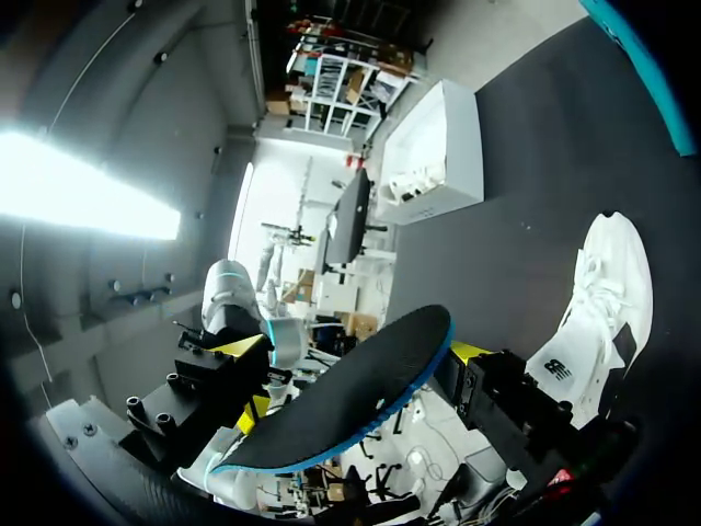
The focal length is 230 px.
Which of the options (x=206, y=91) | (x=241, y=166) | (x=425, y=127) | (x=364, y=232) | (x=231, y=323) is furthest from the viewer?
(x=241, y=166)

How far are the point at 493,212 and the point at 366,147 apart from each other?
15.973 ft

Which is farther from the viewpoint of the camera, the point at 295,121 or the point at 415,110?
the point at 295,121

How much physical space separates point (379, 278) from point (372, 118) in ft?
10.665

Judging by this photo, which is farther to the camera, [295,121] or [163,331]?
[295,121]

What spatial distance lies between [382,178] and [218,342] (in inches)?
26.72

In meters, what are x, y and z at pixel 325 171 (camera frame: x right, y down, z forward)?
(-0.570, -1.877, 4.732)

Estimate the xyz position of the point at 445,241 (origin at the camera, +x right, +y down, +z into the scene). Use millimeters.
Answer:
(216, -40, 510)

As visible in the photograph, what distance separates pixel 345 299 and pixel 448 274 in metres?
3.440

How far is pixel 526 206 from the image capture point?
0.286m

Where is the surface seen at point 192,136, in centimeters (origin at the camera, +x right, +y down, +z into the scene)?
(-272.7, -208.5, 284.4)

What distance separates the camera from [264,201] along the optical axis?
449.6cm

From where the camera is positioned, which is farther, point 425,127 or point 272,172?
point 272,172

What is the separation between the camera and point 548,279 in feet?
0.770

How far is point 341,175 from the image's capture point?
480.0cm

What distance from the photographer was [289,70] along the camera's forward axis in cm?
323.1

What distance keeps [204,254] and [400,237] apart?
466.3 centimetres

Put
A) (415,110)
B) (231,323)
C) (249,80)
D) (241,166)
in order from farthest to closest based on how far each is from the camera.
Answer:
(241,166)
(249,80)
(415,110)
(231,323)

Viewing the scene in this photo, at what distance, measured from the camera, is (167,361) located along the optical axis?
293.2cm

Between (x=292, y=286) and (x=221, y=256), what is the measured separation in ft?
5.487

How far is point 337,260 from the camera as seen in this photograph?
1.928m

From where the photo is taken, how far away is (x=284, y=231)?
5.210 feet

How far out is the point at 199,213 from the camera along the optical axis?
12.834ft
